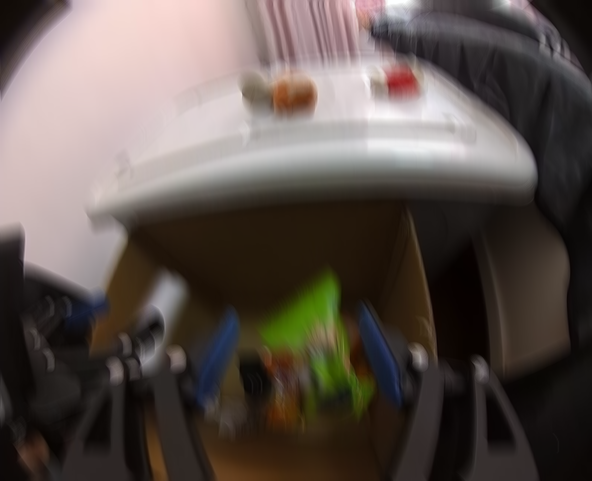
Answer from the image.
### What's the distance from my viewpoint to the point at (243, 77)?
41.5 centimeters.

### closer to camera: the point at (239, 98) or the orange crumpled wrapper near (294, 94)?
The orange crumpled wrapper near (294, 94).

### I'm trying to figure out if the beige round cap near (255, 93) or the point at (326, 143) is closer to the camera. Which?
The point at (326, 143).

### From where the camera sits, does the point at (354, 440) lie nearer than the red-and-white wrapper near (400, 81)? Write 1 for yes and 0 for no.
0

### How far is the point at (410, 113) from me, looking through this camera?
19.6 centimeters.

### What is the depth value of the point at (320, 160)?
16.0 centimeters.

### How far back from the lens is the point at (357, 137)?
17.9 centimeters.

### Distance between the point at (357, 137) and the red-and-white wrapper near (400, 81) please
17.9 centimeters.

